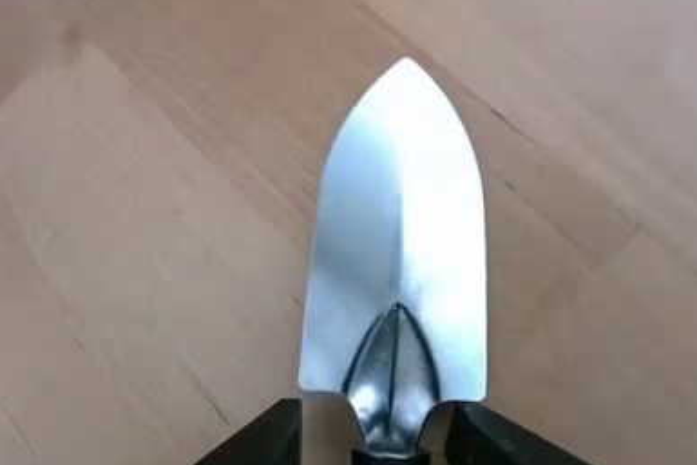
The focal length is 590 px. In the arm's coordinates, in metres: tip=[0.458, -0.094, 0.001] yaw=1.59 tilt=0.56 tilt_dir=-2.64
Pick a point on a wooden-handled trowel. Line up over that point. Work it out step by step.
Wooden-handled trowel: at (393, 335)
Where the gripper would land: (376, 424)
Error right in the picture ~ 0.004 m
Error up in the picture ~ 0.016 m
Picture right, in the arm's axes = (cos(yaw), sin(yaw)) = (cos(1.59), sin(1.59)) = (-0.019, 1.000)
Picture up, in the arm's axes = (-sin(yaw), cos(yaw)) = (-1.000, -0.019)
Move = error right * picture right + error up * picture up = 0.004 * (-0.019, 1.000) + 0.016 * (-1.000, -0.019) = (-0.016, 0.004) m
Goal = tip + move = (0.458, -0.094) + (-0.016, 0.004) = (0.442, -0.090) m
Length of the move = sqrt((-0.016)**2 + 0.004**2) = 0.016 m
Already lined up (within 0.02 m)? 0.016 < 0.02, so yes
